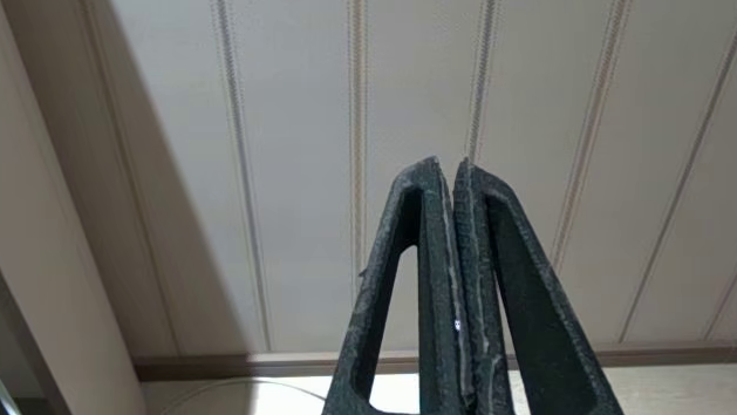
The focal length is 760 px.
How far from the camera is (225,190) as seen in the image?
93.0 cm

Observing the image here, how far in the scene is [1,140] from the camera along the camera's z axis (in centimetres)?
68.7

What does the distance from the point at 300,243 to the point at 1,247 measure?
395 mm

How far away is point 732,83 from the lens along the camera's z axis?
0.801m

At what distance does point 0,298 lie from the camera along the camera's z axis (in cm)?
71.6

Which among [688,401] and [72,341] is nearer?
[72,341]

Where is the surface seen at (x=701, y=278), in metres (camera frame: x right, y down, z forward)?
(0.458, 0.098, 1.043)

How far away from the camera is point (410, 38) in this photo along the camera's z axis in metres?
0.772

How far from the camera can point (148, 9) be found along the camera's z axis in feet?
2.465

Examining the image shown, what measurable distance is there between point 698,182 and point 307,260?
502 mm

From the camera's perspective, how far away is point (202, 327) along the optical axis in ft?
3.741

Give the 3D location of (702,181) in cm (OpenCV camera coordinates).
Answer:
(39.8, -3.1, 90.5)

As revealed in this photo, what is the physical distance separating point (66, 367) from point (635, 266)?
0.725 metres

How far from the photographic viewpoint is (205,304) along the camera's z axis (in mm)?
1099

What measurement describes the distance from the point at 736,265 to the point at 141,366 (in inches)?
35.45

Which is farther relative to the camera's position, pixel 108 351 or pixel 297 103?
pixel 108 351

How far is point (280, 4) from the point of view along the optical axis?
0.747 metres

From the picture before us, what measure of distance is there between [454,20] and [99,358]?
0.608 meters

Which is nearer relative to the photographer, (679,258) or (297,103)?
(297,103)

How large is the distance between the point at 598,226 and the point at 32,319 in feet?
2.189

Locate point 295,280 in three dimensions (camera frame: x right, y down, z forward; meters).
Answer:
(-0.101, 0.101, 1.055)
